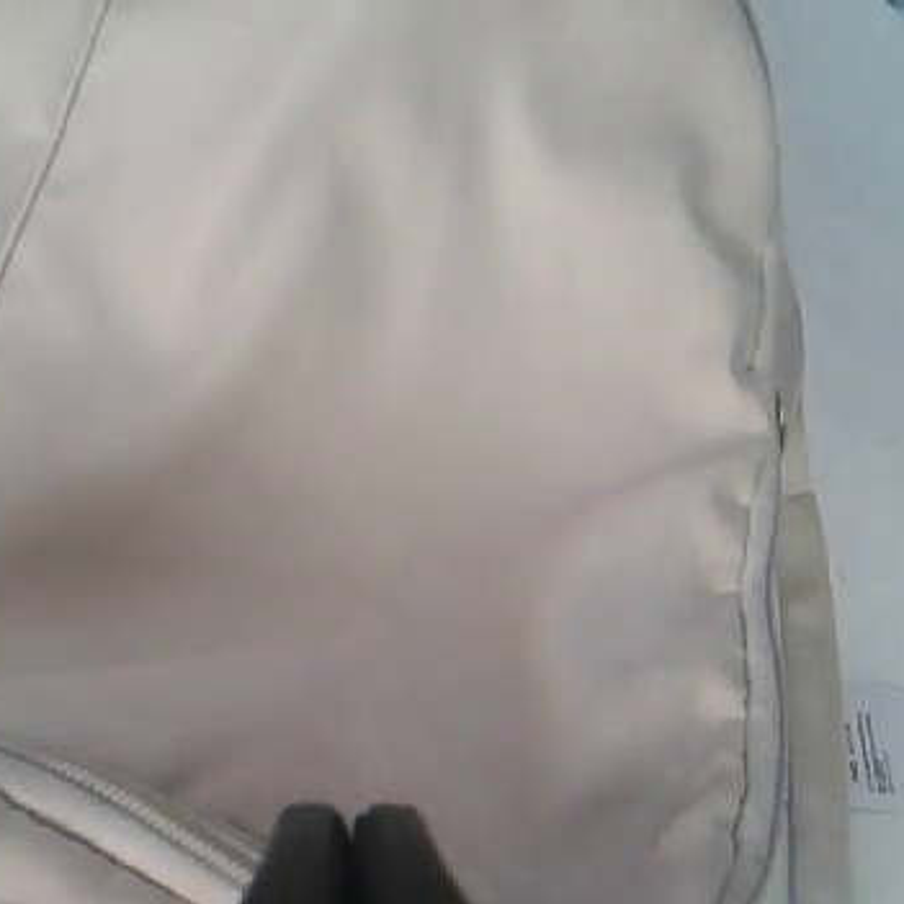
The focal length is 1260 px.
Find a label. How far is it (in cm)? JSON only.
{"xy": [882, 735], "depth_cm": 47.4}
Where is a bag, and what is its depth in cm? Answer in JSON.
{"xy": [258, 405], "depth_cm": 34.2}
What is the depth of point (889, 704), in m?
0.48
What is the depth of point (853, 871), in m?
0.44
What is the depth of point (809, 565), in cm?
45.4
